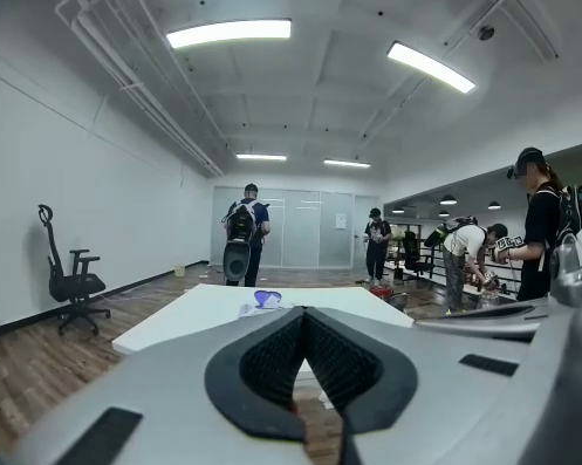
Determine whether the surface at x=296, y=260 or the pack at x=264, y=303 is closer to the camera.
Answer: the pack at x=264, y=303
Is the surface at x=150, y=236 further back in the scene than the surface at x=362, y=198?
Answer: no
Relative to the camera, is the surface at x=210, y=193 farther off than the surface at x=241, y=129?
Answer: yes
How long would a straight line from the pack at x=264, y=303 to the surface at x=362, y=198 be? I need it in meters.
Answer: 5.27 metres
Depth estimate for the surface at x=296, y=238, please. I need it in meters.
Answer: 5.02 metres
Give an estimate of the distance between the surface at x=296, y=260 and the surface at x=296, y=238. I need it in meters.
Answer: 0.64 metres
